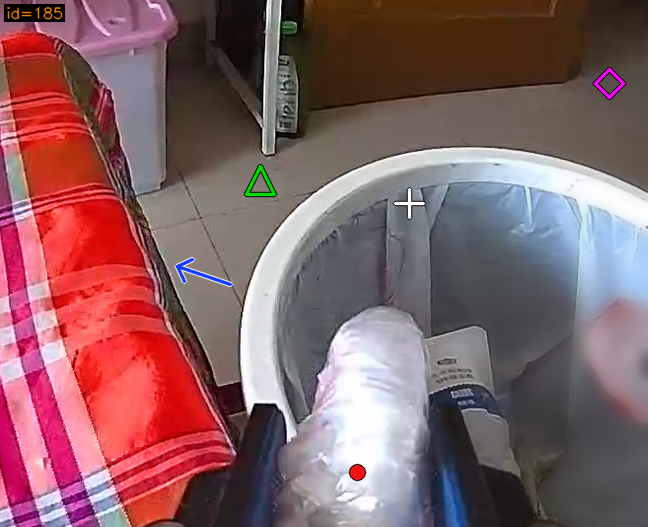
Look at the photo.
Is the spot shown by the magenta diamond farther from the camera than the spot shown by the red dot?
yep
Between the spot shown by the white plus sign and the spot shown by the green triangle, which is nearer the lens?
the spot shown by the white plus sign
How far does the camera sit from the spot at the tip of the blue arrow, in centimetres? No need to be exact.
93 cm
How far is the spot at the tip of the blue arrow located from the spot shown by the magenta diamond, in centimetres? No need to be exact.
138 cm
